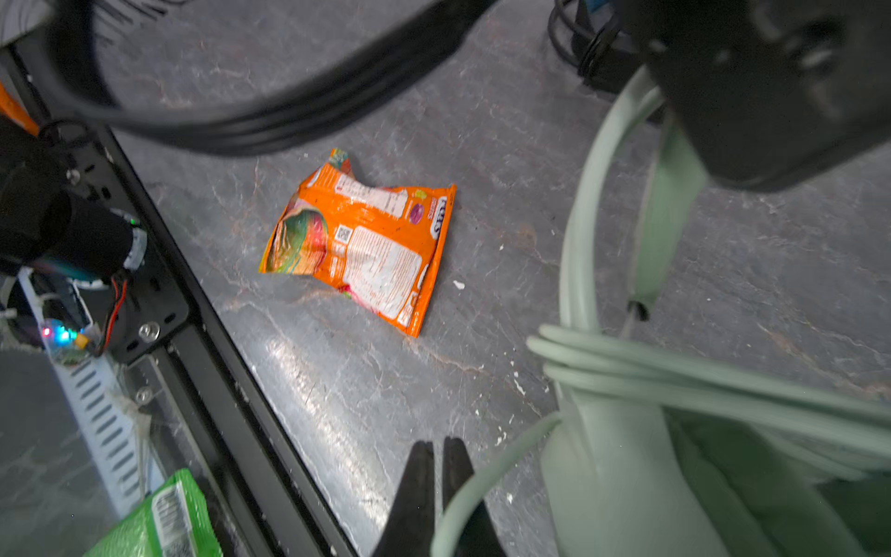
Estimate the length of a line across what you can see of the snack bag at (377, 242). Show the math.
Actual size ≈ 13.8 cm
Opposite edges: (283, 212), (439, 262)
Size in the image = √((439 − 283)² + (262 − 212)²) = 164 px
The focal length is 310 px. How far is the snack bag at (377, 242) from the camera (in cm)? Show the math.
Distance = focal length × actual size ÷ size in the image = 310 × 13.8 ÷ 164 = 26.1 cm
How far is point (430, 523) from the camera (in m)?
0.063
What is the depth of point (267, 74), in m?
0.356
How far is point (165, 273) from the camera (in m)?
0.285
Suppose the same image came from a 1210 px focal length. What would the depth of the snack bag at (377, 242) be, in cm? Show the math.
Distance = focal length × actual size ÷ size in the image = 1210 × 13.8 ÷ 164 = 101.8 cm
